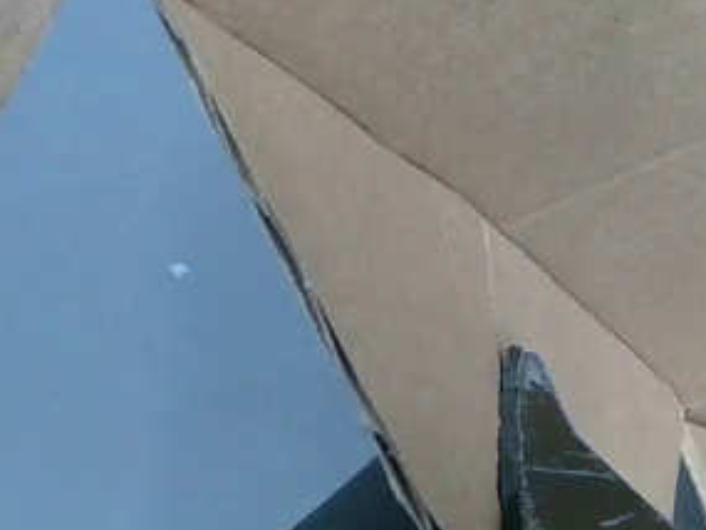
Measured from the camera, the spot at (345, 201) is 10.3 cm away.
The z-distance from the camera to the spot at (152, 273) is 29.6 cm.
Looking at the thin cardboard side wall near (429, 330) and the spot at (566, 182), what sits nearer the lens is the thin cardboard side wall near (429, 330).
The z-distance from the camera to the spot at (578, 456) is 9.9 cm.
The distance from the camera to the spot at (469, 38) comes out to 10.7 cm.
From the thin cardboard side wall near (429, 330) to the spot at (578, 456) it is 2.1 cm.
